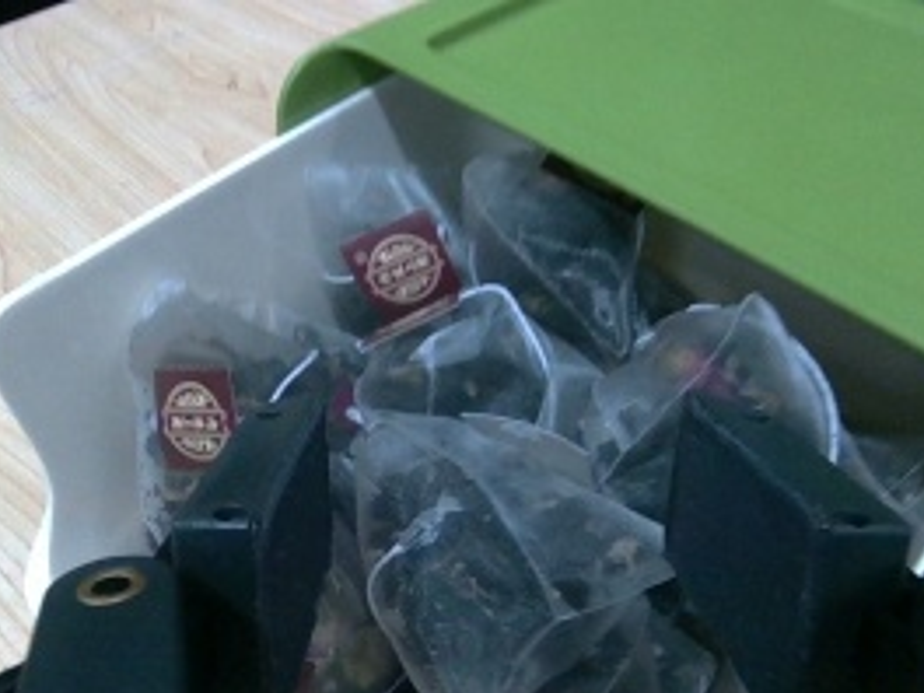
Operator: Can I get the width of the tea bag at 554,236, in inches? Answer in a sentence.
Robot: A gripper closing on the tea bag at 554,236 needs an opening of about 0.9 in.
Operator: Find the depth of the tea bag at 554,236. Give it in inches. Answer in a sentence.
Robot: The estimated depth of the tea bag at 554,236 from the camera is 5.2 in.
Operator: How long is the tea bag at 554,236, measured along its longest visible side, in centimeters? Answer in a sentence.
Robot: A ruler laid along the tea bag at 554,236 would read about 3.6 cm.
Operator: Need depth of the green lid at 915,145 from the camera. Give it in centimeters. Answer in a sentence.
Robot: The camera sees the green lid at 915,145 at a depth of 13.9 cm.
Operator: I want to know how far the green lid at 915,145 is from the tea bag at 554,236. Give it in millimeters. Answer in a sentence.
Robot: As the crow flies, the green lid at 915,145 to the tea bag at 554,236 is 70 mm.
